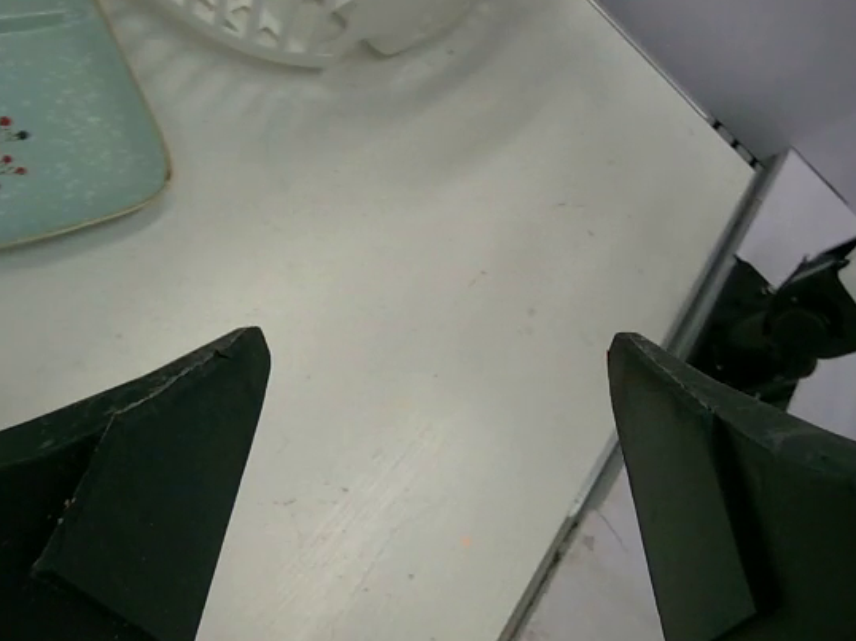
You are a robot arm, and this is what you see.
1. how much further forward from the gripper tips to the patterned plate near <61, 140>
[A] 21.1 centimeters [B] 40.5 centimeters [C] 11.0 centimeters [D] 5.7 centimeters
[A] 21.1 centimeters
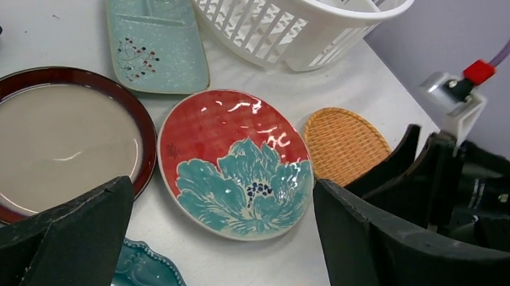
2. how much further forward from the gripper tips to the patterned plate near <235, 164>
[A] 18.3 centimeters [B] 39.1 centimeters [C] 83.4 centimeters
[A] 18.3 centimeters
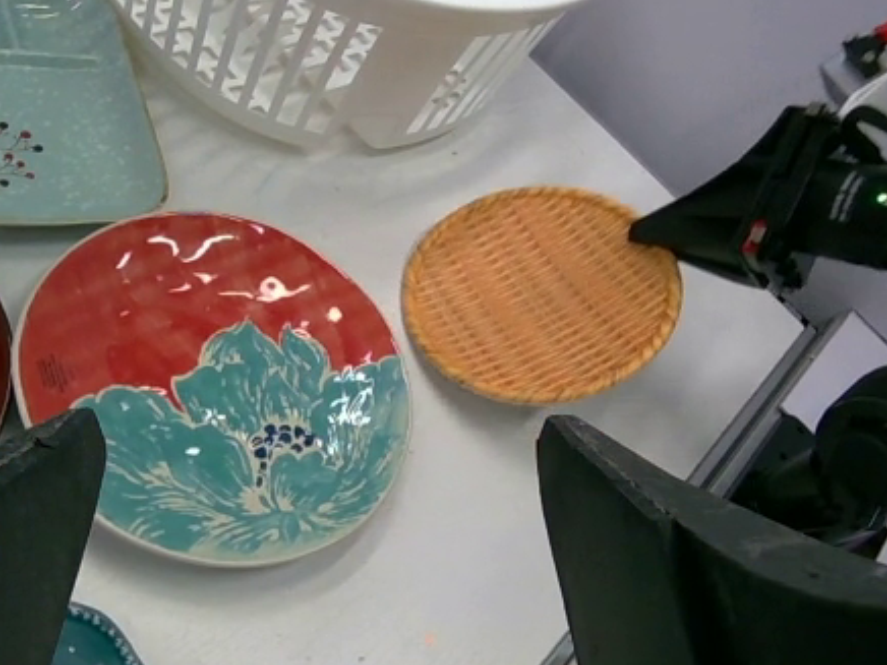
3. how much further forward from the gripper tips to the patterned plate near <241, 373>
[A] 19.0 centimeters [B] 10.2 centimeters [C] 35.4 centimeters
[A] 19.0 centimeters
